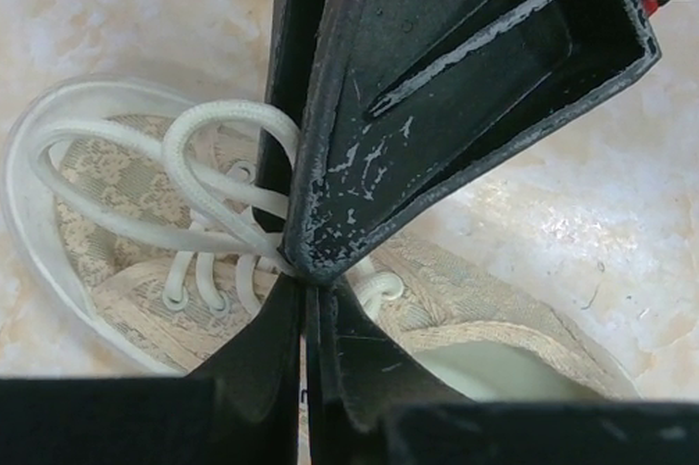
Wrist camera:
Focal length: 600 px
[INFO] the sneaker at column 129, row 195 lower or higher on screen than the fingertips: higher
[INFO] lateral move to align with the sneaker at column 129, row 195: left 0.065 m
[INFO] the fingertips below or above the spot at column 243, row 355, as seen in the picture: above
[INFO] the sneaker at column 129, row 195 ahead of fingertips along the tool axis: 0.057 m
